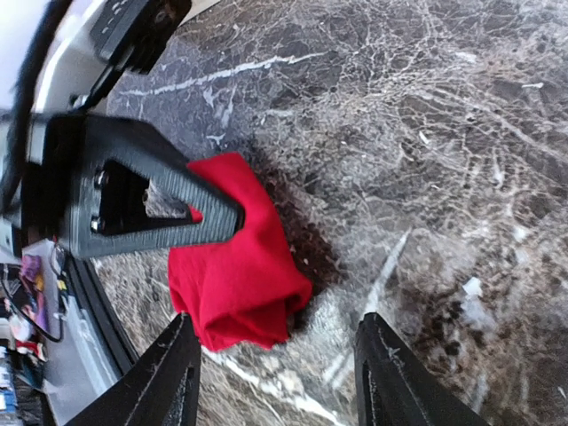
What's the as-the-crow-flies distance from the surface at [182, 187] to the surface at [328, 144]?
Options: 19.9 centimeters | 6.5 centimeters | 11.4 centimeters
6.5 centimeters
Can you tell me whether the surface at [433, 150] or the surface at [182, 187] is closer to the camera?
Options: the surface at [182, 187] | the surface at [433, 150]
the surface at [433, 150]
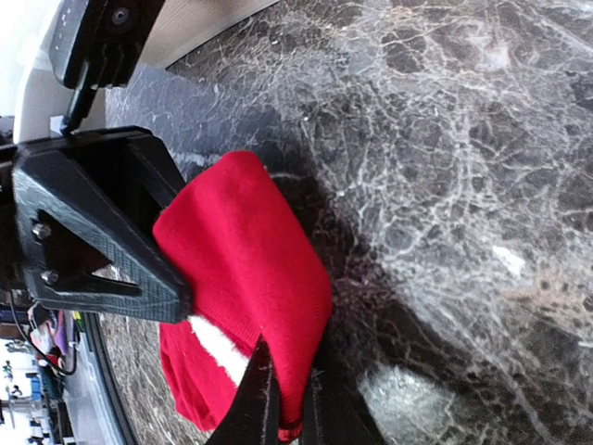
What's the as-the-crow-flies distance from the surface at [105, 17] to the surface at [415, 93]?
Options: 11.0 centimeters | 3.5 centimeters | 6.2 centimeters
11.0 centimeters
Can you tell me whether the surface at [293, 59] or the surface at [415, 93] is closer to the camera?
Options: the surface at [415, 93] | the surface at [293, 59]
the surface at [415, 93]
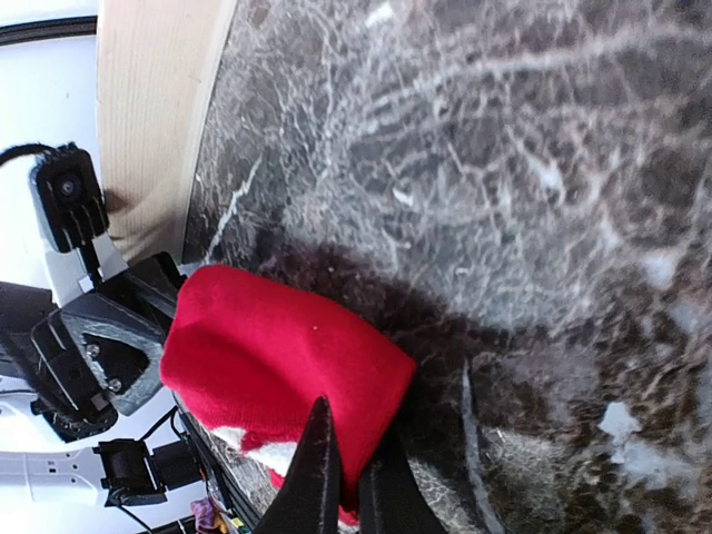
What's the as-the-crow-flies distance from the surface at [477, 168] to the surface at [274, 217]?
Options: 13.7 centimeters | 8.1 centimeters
8.1 centimeters
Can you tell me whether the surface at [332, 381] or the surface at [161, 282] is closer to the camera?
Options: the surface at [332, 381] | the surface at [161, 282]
the surface at [332, 381]
